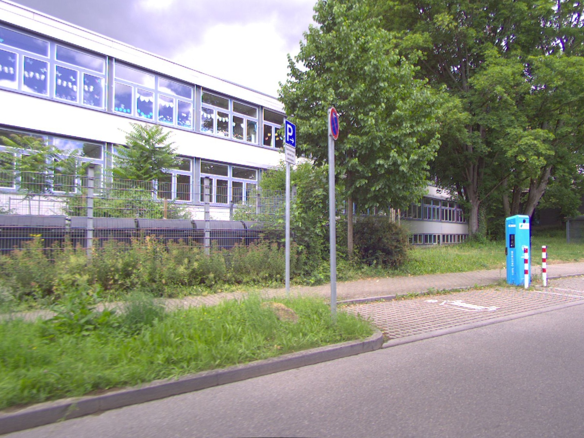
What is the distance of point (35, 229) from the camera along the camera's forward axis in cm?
674

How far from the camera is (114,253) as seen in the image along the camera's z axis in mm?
6572

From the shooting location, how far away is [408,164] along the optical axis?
869 centimetres

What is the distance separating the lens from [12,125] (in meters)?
13.9

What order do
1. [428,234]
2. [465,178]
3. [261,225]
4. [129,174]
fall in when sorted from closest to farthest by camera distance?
[261,225]
[129,174]
[465,178]
[428,234]

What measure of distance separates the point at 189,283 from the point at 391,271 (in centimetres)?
589

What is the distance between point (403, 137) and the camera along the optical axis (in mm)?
8768

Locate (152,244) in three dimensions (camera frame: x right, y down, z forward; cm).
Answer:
(-276, 49, 701)

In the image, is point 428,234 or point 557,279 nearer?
point 557,279

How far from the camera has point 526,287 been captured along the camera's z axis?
8877mm

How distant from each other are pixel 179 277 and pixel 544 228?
55.4m

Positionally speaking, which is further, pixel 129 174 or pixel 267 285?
pixel 129 174

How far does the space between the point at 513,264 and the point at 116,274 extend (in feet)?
30.9

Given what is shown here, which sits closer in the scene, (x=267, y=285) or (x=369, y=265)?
(x=267, y=285)

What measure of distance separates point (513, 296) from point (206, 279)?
6.48 m

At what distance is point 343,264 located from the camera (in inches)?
389

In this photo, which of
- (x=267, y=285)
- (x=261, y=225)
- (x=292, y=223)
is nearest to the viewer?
(x=267, y=285)

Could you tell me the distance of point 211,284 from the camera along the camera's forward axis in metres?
7.61

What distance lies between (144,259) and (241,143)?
1587 cm

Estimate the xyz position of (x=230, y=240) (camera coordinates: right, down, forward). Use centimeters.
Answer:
(-156, 52, 898)

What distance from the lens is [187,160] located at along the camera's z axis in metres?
20.8

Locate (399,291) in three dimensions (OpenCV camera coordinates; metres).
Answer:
(2.29, 1.49, 7.81)

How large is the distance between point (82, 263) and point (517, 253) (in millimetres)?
10045
